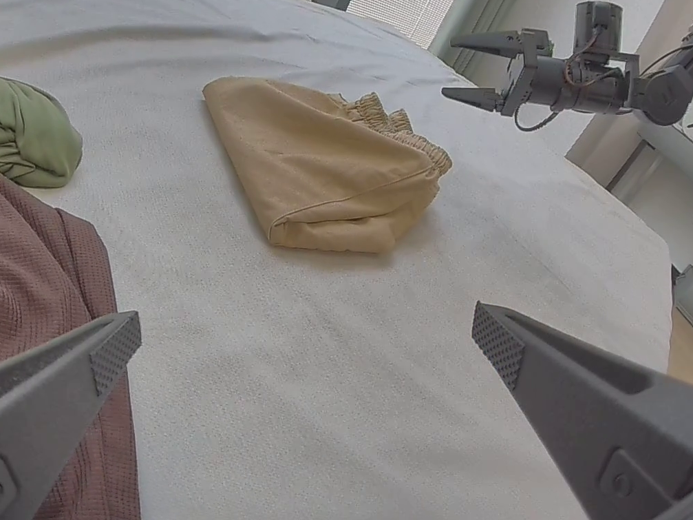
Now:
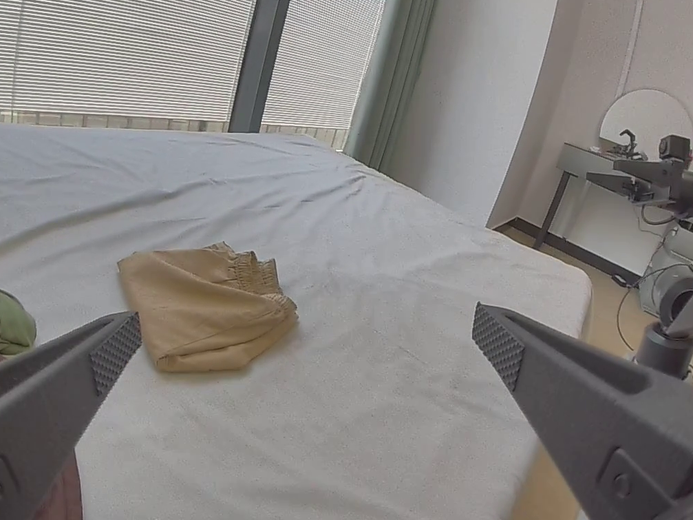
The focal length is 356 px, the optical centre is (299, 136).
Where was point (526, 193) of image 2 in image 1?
[592, 154]
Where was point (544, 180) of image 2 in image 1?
[616, 145]
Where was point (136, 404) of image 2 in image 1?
[237, 296]
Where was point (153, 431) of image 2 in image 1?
[264, 343]
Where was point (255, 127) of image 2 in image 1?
[343, 11]
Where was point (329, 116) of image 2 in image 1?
[419, 15]
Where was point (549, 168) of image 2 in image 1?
[626, 133]
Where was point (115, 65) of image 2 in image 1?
out of view
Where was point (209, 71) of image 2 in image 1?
out of view
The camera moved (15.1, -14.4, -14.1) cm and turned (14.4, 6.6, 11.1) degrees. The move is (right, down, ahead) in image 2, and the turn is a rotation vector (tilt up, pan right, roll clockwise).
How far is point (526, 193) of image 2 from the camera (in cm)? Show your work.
Same point in image 1: (592, 154)
Lens distortion: too large to triangulate
Depth ≈ 237.1 cm
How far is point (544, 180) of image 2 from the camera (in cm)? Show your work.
Same point in image 1: (616, 145)
Lens distortion: too large to triangulate
Depth ≈ 229.4 cm
